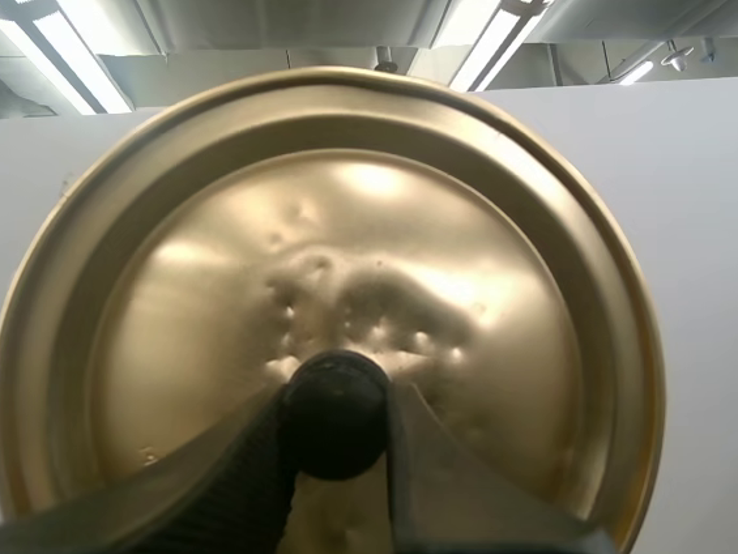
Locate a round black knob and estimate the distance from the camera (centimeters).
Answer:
(336,409), 11.2 centimeters

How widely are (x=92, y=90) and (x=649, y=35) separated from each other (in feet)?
9.914

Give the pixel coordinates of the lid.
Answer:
(361, 228)

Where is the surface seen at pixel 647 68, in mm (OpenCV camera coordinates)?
(1945, -1460, 3430)

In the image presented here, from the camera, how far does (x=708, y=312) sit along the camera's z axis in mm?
463

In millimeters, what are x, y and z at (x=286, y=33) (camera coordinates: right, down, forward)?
(-394, -1173, 2454)

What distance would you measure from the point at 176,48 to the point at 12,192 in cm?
243.8

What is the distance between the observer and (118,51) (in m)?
2.448

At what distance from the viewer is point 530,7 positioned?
2.093 metres

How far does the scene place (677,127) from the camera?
0.478 meters

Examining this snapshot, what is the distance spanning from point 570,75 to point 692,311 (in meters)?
3.684

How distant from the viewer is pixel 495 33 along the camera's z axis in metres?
2.294

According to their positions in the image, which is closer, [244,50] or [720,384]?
[720,384]

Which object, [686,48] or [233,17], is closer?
[233,17]

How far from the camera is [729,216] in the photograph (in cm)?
47.5

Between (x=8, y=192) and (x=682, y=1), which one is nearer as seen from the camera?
(x=8, y=192)

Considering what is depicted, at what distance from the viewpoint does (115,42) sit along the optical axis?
2.370 meters

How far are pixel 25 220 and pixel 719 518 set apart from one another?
0.644m

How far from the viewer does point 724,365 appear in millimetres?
461
